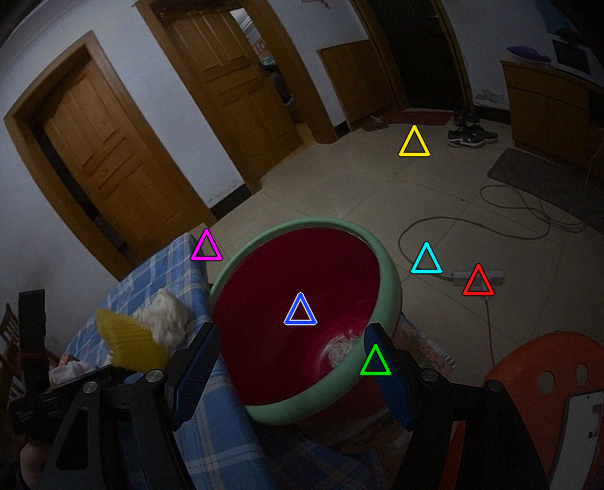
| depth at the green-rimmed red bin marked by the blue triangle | 0.40 m. |
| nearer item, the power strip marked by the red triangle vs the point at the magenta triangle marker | The power strip marked by the red triangle. |
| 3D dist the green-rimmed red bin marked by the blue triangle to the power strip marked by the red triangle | 0.61 m. |
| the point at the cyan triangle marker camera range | 0.83 m. |
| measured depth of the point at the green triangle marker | 0.09 m. |
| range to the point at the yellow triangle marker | 1.58 m. |
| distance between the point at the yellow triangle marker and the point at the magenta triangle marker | 1.72 m. |
